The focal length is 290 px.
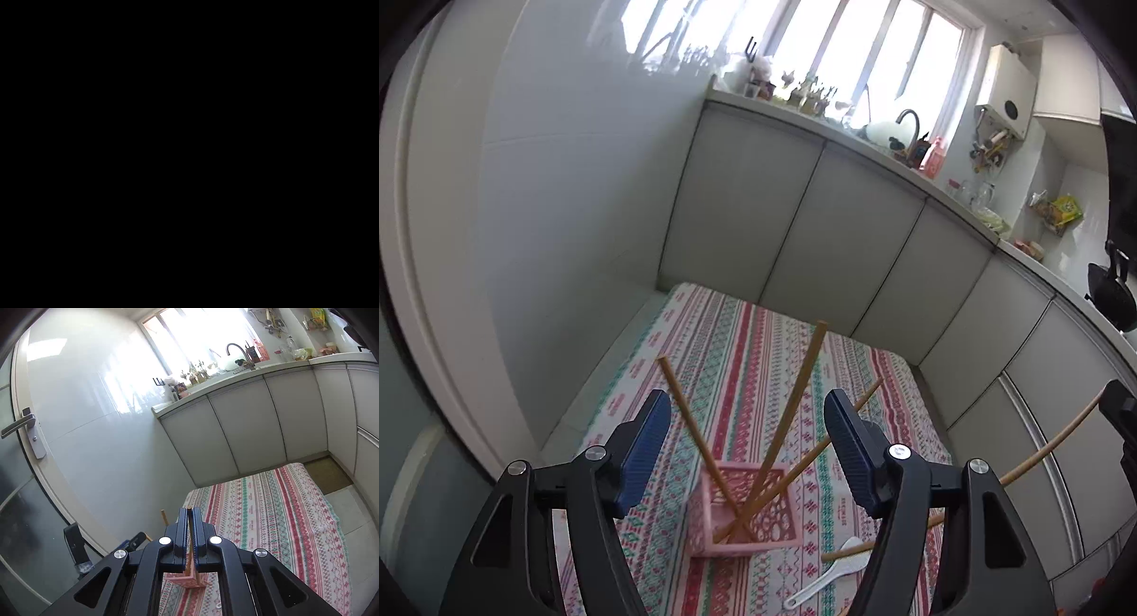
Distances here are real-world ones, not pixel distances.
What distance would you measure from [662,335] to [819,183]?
27.82 inches

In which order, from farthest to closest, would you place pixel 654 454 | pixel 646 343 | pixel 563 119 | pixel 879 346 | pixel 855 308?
pixel 879 346, pixel 855 308, pixel 646 343, pixel 563 119, pixel 654 454

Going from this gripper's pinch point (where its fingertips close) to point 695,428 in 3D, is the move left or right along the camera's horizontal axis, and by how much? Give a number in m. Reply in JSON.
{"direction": "left", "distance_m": 0.038}

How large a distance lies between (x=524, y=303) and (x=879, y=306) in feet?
3.619

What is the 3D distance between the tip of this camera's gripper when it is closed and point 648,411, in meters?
0.051

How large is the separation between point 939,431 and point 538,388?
1.291 metres

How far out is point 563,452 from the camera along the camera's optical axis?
1.676ft

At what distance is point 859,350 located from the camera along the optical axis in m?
0.640

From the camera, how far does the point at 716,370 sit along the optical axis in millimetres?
449

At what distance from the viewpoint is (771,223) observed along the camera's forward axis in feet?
3.066

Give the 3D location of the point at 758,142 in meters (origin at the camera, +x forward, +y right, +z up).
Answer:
(0.791, 0.028, 0.560)

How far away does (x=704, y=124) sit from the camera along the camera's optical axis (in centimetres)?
77.5

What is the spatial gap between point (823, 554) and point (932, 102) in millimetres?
1998

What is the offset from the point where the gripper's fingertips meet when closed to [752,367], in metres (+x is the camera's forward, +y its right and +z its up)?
(0.352, 0.006, -0.043)

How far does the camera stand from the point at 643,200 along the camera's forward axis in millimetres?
674

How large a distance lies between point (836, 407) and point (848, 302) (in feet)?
3.362

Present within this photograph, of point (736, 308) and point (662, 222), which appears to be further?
point (662, 222)

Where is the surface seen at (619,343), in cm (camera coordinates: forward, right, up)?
(84.9, -40.7, -7.1)

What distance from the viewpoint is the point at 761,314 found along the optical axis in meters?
0.625

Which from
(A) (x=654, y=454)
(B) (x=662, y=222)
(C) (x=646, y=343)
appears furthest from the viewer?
(B) (x=662, y=222)

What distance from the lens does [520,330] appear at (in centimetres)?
35.0

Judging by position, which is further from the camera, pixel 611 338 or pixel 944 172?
pixel 944 172

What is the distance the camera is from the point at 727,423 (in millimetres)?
375

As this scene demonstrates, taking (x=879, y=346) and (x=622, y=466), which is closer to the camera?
(x=622, y=466)

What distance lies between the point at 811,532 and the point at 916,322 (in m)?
1.046

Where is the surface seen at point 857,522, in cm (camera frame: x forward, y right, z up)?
(29.5, 14.1, -26.3)

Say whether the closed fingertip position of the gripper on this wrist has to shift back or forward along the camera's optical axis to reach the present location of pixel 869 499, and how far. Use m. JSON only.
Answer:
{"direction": "back", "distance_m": 0.069}
